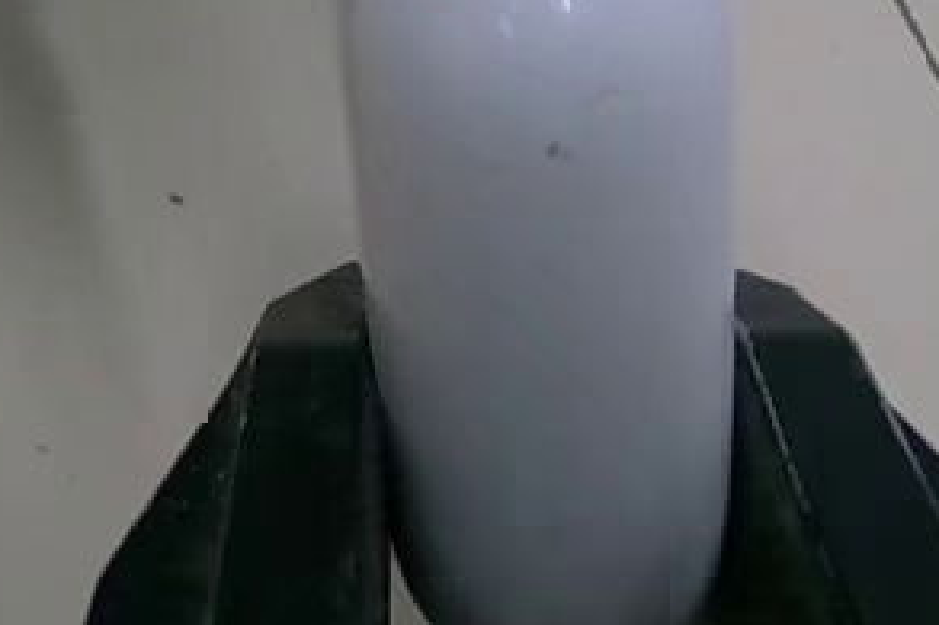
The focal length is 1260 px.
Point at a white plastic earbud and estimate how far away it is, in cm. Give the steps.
Pixel: (536, 8)
Opposite edges: (363, 250), (728, 245)
Span in pixels = sqrt((728 - 363)^2 + (250 - 245)^2) = 365 px
Actual span ≈ 2.0 cm
Distance = focal length * actual span / span in pixels = 1260 * 2.0 / 365 = 6.9 cm
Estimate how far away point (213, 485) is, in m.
0.066
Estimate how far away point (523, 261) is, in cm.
6.5
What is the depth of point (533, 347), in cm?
6.6
